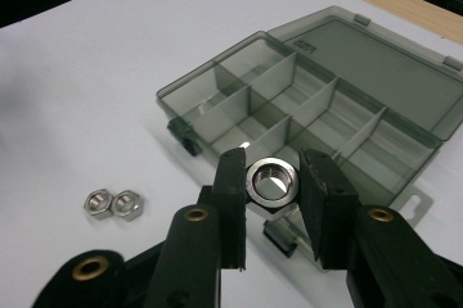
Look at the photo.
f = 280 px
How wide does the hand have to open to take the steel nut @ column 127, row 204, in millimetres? About 23 millimetres
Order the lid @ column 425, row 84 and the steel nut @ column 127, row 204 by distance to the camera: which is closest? The steel nut
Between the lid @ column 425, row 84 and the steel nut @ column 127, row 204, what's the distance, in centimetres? About 30.9 centimetres
